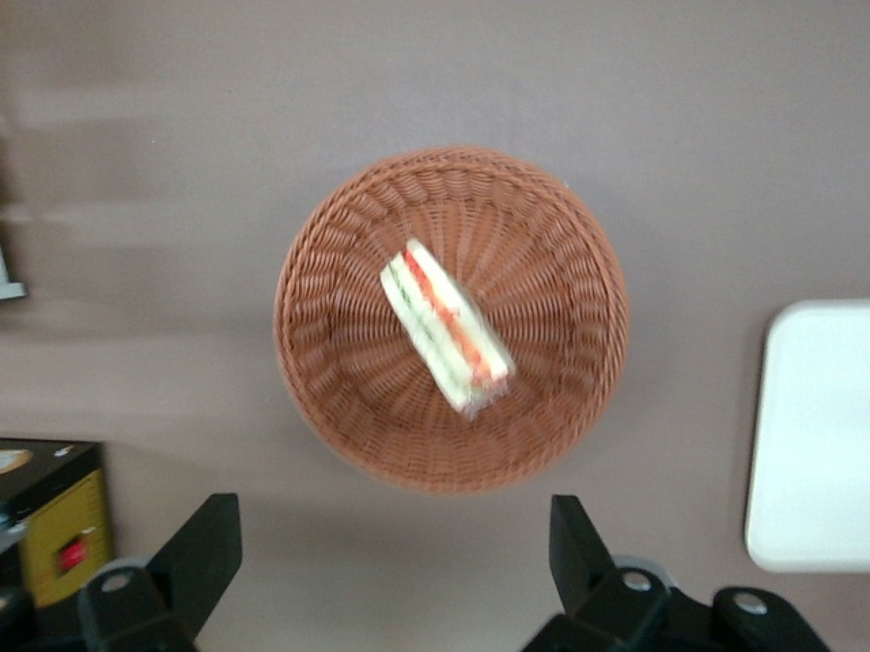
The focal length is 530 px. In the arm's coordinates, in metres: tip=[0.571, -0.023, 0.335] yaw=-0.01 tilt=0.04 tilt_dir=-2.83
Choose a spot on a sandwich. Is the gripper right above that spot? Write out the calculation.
Sandwich: at (447, 328)
Where the gripper would land: (431, 348)
Offset right in the image ≈ 0.012 m
Offset up in the image ≈ 0.014 m
Image right, in the arm's axes = (cos(yaw), sin(yaw)) = (cos(-0.01), sin(-0.01)) = (1.000, -0.010)
Image up, in the arm's axes = (-sin(yaw), cos(yaw)) = (0.010, 1.000)
Move = offset right × image right + offset up × image up = 0.012 × (1.000, -0.010) + 0.014 × (0.010, 1.000) = (0.012, 0.014) m
Target = tip + move = (0.571, -0.023) + (0.012, 0.014) = (0.583, -0.009) m
Distance to move = √(0.012² + 0.014²) = 0.018 m
Lined up (within 0.02 m)? 0.018 < 0.02, so yes
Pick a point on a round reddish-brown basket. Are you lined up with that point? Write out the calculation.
Round reddish-brown basket: at (571, 272)
Where the gripper would land: (431, 348)
Offset right in the image ≈ 0.120 m
Offset up in the image ≈ 0.049 m
Image right, in the arm's axes = (cos(yaw), sin(yaw)) = (cos(-0.01), sin(-0.01)) = (1.000, -0.010)
Image up, in the arm's axes = (-sin(yaw), cos(yaw)) = (0.010, 1.000)
Move = offset right × image right + offset up × image up = 0.120 × (1.000, -0.010) + 0.049 × (0.010, 1.000) = (0.120, 0.048) m
Target = tip + move = (0.571, -0.023) + (0.120, 0.048) = (0.691, 0.025) m
Distance to move = √(0.120² + 0.048²) = 0.129 m
Lined up (within 0.02 m)? 0.129 ≥ 0.02, so no
